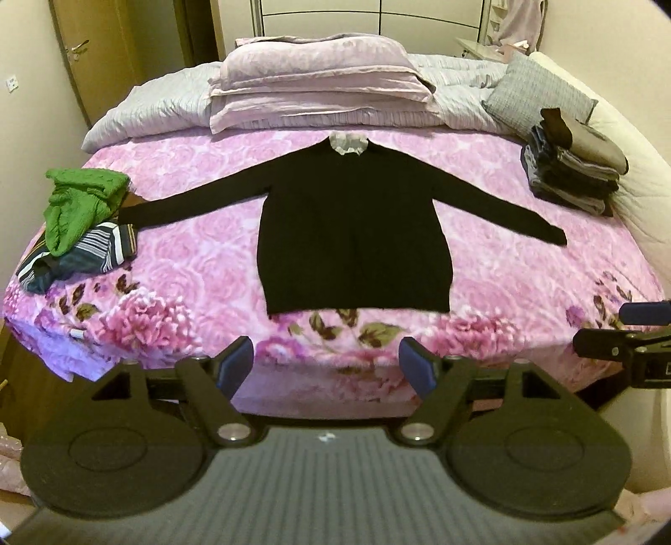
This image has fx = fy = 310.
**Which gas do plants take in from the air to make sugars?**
Carbon dioxide

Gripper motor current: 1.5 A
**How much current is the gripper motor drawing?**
1.5 A

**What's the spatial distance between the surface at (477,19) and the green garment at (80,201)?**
It's about 270.2 cm.

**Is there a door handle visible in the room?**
Yes, there is.

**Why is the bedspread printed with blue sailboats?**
It isn't; it has pink flowers.

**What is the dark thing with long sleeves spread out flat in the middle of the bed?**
It is a black long-sleeved top with a pale inside at the collar.

